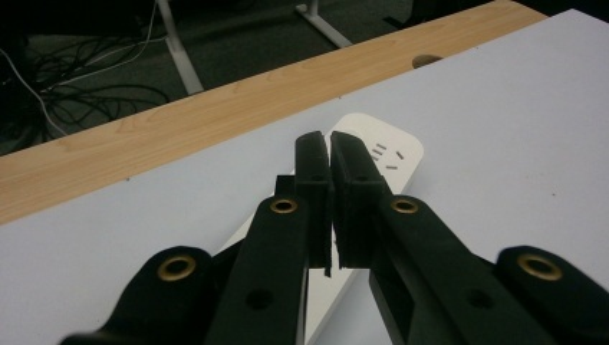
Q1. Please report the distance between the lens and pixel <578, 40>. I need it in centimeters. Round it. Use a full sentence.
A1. The camera sees pixel <578, 40> at a depth of 39 cm.

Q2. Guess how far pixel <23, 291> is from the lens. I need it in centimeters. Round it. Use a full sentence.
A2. The camera sees pixel <23, 291> at a depth of 19 cm.

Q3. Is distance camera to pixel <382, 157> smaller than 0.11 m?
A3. No

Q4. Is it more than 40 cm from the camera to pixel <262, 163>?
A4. No

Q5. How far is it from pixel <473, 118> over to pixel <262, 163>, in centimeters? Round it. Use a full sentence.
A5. The segment joining pixel <473, 118> and pixel <262, 163> has a length of 21 cm.

